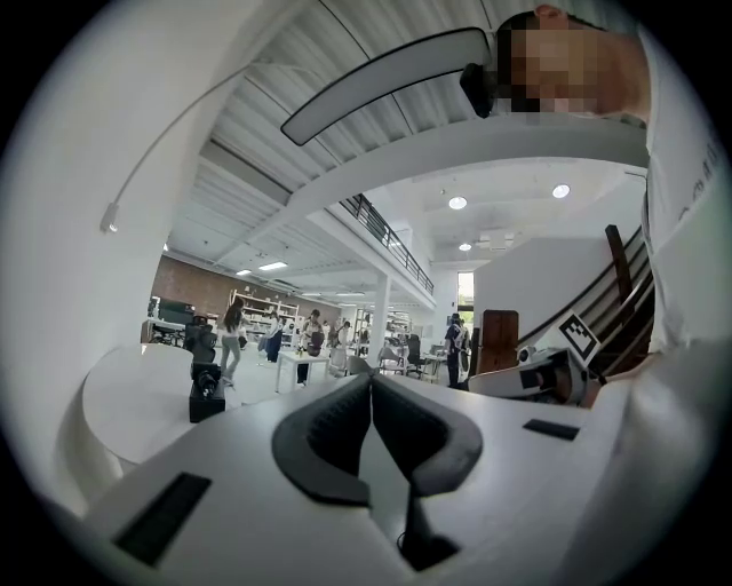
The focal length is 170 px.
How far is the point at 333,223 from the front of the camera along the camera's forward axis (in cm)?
232.4

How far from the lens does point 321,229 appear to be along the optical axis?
2.190 m

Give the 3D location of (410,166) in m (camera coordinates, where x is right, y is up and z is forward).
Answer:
(0.323, 0.911, 1.075)

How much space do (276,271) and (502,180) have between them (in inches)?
283.26

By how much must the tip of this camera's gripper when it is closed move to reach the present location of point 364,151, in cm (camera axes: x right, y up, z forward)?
(-1.9, 124.5, 112.2)

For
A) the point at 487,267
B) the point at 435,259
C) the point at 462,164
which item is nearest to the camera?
the point at 462,164

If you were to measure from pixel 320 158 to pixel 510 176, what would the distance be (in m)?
5.154

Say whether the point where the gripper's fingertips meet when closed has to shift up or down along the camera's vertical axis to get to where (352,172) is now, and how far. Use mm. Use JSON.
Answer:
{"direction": "up", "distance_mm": 1101}

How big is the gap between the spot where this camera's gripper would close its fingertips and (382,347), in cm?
358.0

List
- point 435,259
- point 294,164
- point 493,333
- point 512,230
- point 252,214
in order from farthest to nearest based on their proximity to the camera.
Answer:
point 435,259 > point 512,230 > point 252,214 > point 294,164 > point 493,333

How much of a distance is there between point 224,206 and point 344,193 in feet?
6.990

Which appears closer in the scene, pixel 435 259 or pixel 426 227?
pixel 426 227

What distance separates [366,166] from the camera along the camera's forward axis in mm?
1258

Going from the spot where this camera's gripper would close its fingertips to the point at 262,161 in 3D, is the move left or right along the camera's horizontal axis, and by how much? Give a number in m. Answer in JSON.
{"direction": "left", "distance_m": 1.055}

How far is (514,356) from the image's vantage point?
1.801ft

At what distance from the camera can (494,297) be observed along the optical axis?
1.698 metres

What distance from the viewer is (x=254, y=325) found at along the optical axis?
525.7cm

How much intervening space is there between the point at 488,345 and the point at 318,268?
14.226ft

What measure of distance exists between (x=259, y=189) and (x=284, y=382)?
3400mm

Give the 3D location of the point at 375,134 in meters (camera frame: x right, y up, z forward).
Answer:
(0.079, 1.221, 1.065)

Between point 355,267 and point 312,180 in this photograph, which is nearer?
point 312,180

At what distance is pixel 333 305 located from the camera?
237.02 inches

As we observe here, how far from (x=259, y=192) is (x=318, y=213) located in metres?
0.767

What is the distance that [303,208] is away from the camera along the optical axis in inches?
68.83

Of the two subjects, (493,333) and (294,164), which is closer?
(493,333)

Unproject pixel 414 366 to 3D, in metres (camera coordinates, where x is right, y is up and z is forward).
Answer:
(1.355, -2.084, 4.454)

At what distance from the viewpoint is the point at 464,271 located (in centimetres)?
739.9
